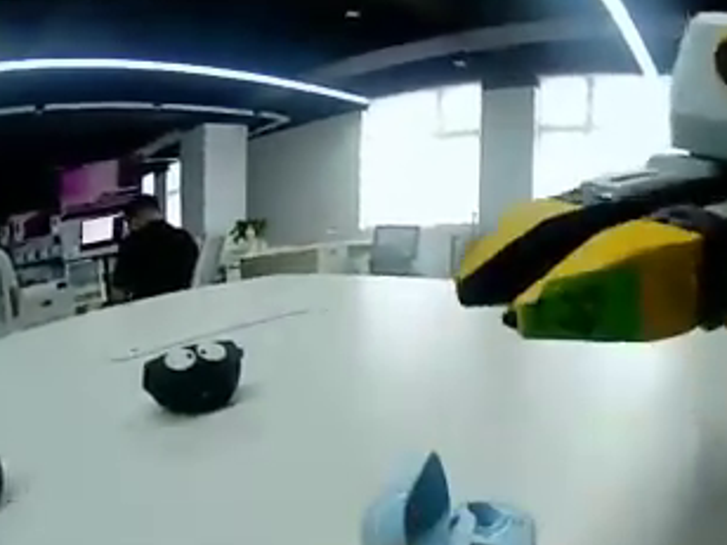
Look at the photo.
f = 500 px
[request] Which one is more distant from the lens: the spot at 53,508 or the spot at 393,178? Answer in JSON.
[reply] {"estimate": "spot at 393,178"}
[request] Looking at this photo, is the spot at 496,81 or the spot at 725,206 farther from where the picture was taken? Answer in JSON.
[reply] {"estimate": "spot at 496,81"}
[request] Which is closer to where the photo was taken from, the spot at 503,166 or the spot at 319,362? Answer in JSON.
[reply] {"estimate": "spot at 319,362"}
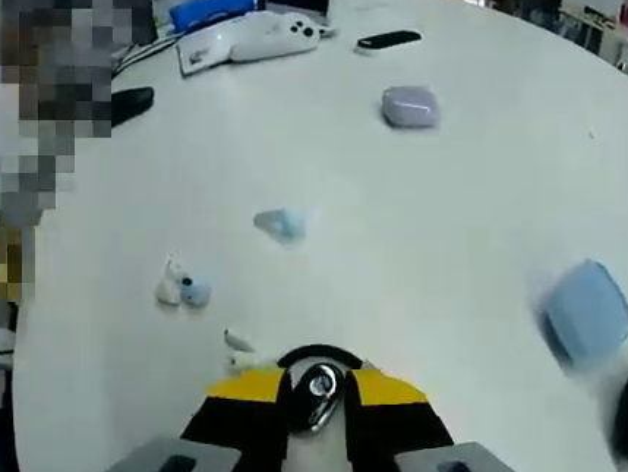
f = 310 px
[request] Which one is more distant from the lens: the lilac rounded case at 409,107 or the large white round table at 480,220? Answer in JSON.
[reply] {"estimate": "lilac rounded case"}
[request] Looking at this photo, is the tiny white earbud at 239,340 or the small pale blue earbud at 281,225 farther from where the picture was taken? Answer in JSON.
[reply] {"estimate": "small pale blue earbud"}
[request] Which is closer to where the photo was taken from, the spot at 464,81 or the spot at 57,270? Answer in JSON.
[reply] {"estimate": "spot at 57,270"}
